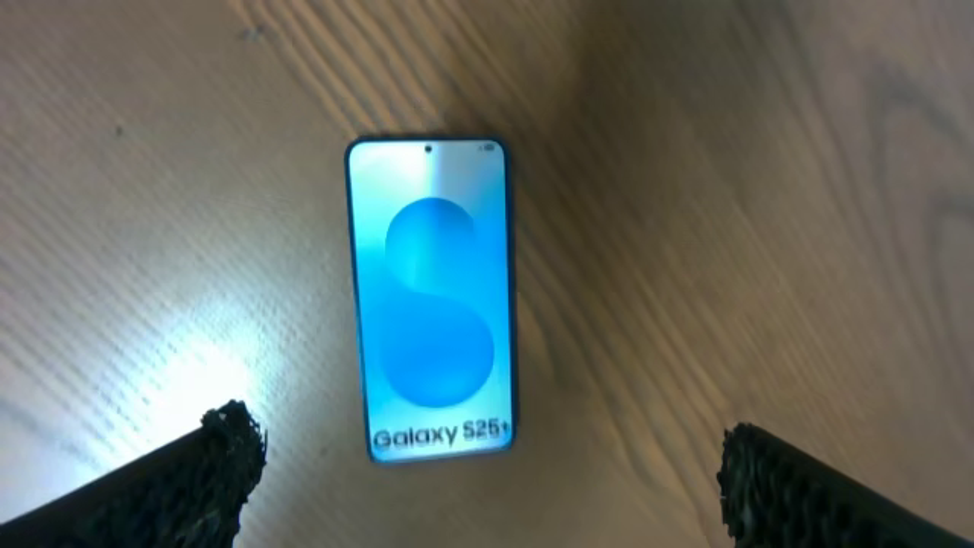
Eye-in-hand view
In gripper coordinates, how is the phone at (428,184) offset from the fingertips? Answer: 2.9 cm to the left, 0.8 cm up, 15.5 cm forward
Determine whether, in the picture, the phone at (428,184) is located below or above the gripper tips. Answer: above
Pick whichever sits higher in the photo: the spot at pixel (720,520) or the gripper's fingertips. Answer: the gripper's fingertips
